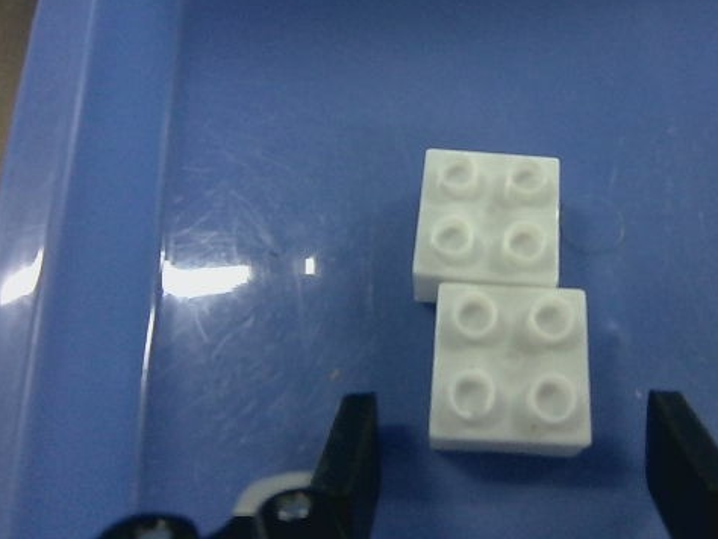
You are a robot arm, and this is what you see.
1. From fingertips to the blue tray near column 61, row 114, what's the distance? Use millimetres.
125 millimetres.
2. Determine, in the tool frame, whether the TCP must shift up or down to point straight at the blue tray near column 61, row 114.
Up.
